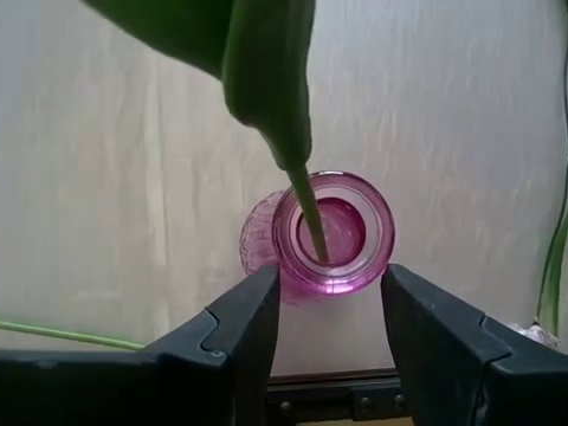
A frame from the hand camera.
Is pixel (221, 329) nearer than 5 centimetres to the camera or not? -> no
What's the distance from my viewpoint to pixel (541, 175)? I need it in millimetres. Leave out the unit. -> 275
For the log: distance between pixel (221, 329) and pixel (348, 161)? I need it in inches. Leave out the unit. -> 8.4
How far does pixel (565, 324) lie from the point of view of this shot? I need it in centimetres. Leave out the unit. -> 26.3
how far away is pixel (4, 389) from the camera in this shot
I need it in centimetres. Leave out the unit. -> 3.5
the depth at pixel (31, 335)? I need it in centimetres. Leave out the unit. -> 23.7
